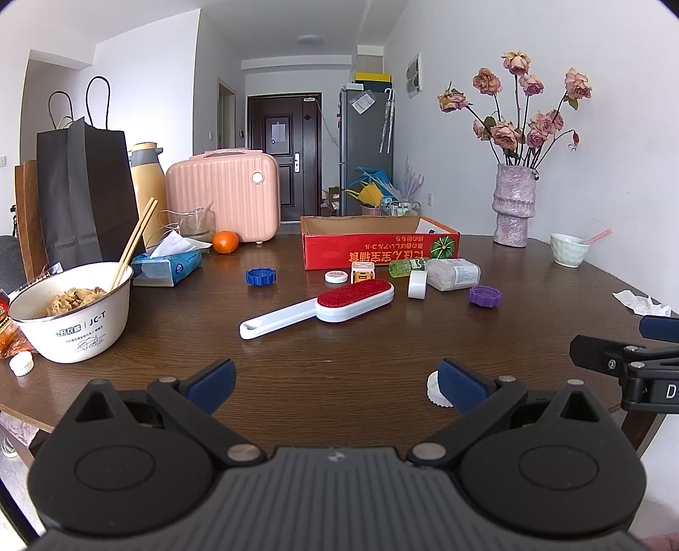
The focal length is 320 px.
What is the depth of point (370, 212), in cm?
294.9
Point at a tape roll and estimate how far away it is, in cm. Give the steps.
Location: (418, 278)
Opposite edges: (416, 298), (418, 270)
Size in the image = √((418 − 416)² + (298 − 270)²) = 28 px
Actual size ≈ 4.3 cm
Distance from the camera = focal length × actual size ÷ size in the image = 320 × 4.3 ÷ 28 = 49.1 cm
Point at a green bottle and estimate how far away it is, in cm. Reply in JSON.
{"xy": [399, 268], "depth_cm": 57.5}
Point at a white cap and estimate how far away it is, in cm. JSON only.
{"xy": [335, 276], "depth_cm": 56.4}
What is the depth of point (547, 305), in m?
0.462
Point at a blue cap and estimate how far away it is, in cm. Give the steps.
Location: (260, 276)
Opposite edges: (245, 276), (275, 276)
Size in the image = 275 − 245 = 30 px
Actual size ≈ 5.2 cm
Distance from the camera = focal length × actual size ÷ size in the image = 320 × 5.2 ÷ 30 = 55.5 cm
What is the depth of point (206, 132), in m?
2.902
